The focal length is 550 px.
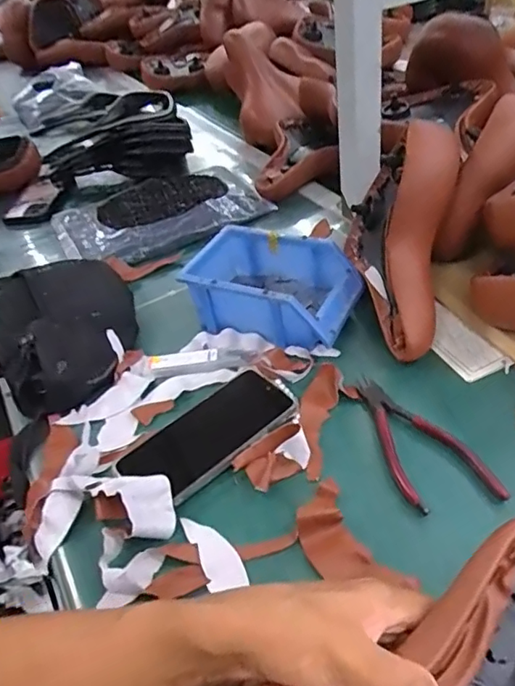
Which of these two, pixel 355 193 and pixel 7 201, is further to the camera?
pixel 7 201

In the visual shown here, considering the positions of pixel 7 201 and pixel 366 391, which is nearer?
pixel 366 391

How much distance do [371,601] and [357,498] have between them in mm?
183

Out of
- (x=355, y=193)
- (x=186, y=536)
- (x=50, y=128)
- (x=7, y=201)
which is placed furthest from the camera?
(x=50, y=128)

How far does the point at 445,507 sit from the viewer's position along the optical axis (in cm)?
43.3

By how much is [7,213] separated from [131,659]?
88.8 cm

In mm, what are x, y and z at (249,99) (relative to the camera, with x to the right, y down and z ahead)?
(-14, -466, 1054)

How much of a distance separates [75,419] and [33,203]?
0.573 m

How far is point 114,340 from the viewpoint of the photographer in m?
0.618

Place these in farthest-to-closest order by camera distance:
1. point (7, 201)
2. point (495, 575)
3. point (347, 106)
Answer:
point (7, 201)
point (347, 106)
point (495, 575)

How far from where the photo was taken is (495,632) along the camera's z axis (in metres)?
0.260

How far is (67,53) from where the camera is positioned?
1.796 meters

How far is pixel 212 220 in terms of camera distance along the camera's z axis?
831 mm

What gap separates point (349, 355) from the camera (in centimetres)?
58.6

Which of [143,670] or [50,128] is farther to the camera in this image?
[50,128]

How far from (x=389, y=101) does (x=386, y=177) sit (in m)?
0.270

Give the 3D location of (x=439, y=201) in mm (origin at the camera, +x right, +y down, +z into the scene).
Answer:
(189, -147, 560)

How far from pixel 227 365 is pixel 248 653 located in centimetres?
35.4

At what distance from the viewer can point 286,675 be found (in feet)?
0.803

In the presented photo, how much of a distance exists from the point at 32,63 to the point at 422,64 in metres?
1.632

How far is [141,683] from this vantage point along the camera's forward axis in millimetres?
274

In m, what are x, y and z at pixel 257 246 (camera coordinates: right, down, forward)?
(0.001, -0.117, 0.667)

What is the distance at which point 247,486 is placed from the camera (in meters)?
0.478
